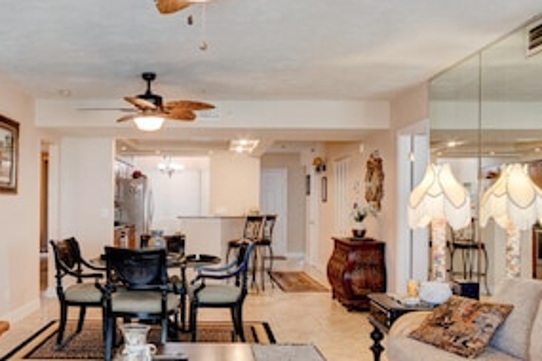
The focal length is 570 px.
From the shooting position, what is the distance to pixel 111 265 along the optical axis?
14.8 feet

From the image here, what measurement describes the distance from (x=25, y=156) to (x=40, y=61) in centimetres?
169

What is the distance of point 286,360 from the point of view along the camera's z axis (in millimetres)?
2903

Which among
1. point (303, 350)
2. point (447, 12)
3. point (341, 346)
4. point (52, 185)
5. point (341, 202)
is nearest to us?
point (303, 350)

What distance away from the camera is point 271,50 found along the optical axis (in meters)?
4.47

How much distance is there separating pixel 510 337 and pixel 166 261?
2.62 metres

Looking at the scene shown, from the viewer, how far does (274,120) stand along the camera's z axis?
646 cm

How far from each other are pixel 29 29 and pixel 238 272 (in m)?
2.68

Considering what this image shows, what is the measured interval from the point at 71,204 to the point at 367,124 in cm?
390

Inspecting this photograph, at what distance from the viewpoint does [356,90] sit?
5.97 metres

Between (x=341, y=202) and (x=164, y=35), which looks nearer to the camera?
(x=164, y=35)

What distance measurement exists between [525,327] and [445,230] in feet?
4.45

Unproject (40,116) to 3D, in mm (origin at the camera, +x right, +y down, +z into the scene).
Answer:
(-2630, -721, 6241)

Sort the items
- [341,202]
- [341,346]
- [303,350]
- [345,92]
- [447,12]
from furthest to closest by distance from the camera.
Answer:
1. [341,202]
2. [345,92]
3. [341,346]
4. [447,12]
5. [303,350]

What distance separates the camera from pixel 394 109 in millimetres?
6426

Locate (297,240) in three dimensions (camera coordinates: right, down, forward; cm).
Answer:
(53, 131, 1238)

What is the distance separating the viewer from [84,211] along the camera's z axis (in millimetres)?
7296

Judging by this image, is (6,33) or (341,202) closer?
(6,33)

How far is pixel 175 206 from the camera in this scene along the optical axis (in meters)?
13.2

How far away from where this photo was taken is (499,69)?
4369mm

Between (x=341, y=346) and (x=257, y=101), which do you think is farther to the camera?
(x=257, y=101)

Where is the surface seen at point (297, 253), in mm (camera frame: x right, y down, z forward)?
(523, 1583, 12265)

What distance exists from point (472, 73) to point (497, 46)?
1.41ft
